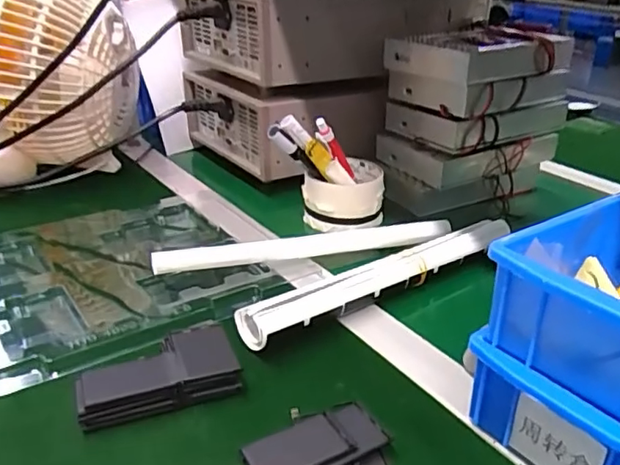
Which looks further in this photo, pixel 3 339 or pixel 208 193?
pixel 208 193

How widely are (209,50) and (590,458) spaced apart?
2.089 feet

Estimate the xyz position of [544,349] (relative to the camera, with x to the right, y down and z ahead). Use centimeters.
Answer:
(12.6, 6.2, 29.2)

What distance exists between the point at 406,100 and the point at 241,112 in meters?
0.19

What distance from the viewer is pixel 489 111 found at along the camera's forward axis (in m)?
0.63

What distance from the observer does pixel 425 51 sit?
24.49 inches

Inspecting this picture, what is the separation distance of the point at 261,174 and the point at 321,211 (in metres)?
0.13

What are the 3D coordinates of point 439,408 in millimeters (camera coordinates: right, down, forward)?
(87, 118, 366)

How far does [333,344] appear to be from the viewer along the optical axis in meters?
0.44

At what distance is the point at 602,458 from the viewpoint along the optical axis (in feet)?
0.90

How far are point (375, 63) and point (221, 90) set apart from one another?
190 mm

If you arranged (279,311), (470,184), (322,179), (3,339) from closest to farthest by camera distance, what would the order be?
1. (279,311)
2. (3,339)
3. (322,179)
4. (470,184)

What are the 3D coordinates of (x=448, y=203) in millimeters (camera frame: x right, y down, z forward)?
(164, -32, 662)

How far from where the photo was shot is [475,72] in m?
0.59

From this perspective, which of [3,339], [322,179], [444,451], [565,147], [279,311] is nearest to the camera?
[444,451]

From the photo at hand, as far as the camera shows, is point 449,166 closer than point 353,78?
Yes

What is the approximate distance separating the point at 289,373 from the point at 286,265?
14.7 centimetres

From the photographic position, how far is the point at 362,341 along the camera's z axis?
434 mm

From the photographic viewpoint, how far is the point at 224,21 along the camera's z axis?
694 mm

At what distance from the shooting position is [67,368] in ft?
1.32

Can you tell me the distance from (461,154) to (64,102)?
0.42m

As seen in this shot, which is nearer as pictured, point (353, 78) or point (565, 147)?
point (353, 78)

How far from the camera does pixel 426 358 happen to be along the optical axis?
1.375ft
